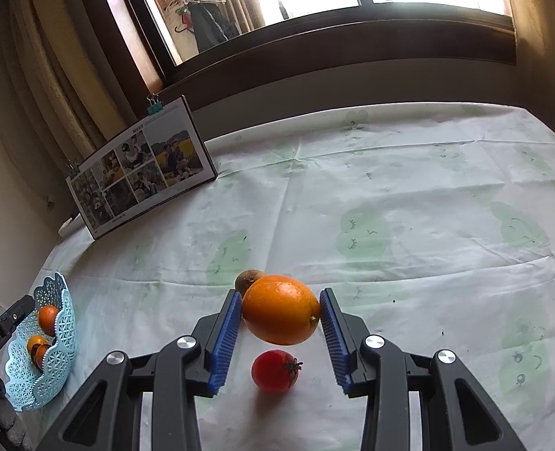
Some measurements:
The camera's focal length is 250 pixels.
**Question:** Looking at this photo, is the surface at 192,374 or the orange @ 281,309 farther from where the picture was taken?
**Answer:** orange @ 281,309

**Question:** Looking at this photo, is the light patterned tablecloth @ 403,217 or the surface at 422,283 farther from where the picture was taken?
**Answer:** light patterned tablecloth @ 403,217

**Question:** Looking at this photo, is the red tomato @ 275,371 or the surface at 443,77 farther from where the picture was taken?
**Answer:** surface at 443,77

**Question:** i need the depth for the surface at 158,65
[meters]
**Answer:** 0.685

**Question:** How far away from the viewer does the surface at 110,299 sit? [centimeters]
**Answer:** 24.8

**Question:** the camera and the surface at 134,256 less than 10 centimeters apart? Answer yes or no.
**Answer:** no

